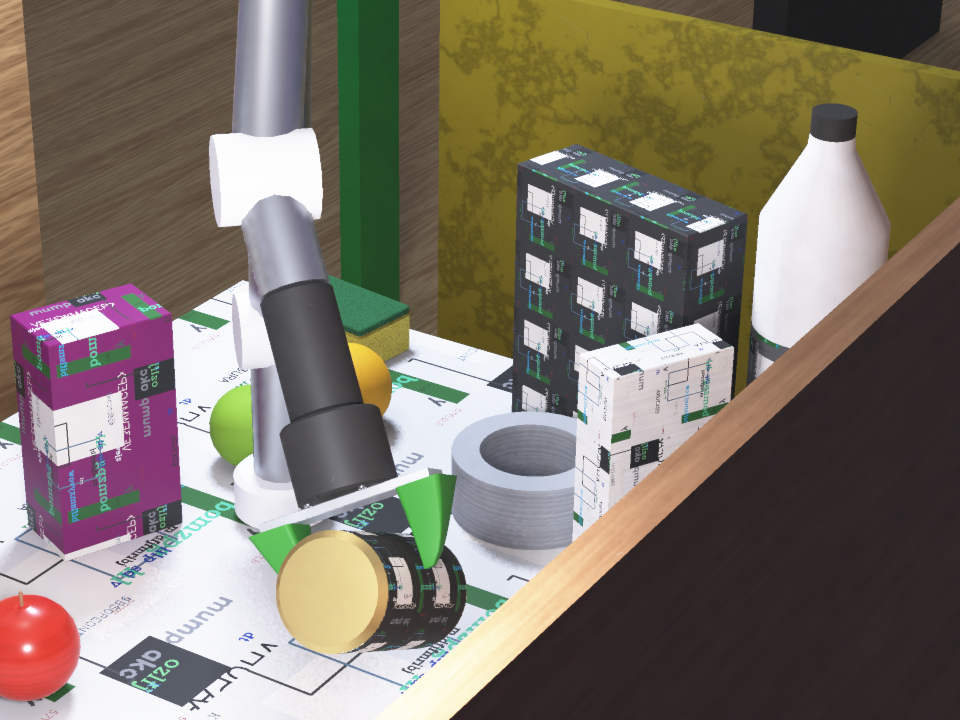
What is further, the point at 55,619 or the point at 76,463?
the point at 76,463

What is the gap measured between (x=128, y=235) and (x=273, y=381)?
2.286m

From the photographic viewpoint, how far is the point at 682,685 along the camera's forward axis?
0.901m

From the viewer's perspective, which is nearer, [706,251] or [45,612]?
[45,612]

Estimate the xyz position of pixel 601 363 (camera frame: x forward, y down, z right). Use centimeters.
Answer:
(145.8, 0.2, 7.7)

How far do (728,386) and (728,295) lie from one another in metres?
0.133

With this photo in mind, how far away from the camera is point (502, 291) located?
227.5 centimetres

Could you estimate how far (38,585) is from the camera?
155.4 centimetres

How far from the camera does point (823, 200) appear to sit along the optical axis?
1506mm

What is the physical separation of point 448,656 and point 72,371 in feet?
2.663

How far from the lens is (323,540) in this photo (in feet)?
4.005

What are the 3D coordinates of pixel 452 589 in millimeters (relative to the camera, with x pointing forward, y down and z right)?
(1294, 130, -16)

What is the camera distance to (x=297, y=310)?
4.213 feet

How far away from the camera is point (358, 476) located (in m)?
1.258

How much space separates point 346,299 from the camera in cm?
186.8

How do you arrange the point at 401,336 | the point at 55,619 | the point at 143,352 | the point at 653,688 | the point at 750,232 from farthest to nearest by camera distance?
the point at 750,232 → the point at 401,336 → the point at 143,352 → the point at 55,619 → the point at 653,688

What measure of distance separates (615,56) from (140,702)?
0.893 m

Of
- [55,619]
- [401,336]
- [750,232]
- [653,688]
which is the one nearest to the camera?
[653,688]

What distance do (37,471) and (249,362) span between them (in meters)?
0.167

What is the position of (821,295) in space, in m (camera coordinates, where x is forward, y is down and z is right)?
(1.521, -0.043, 0.227)

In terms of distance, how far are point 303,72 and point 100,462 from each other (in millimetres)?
365

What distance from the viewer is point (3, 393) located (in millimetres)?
2135
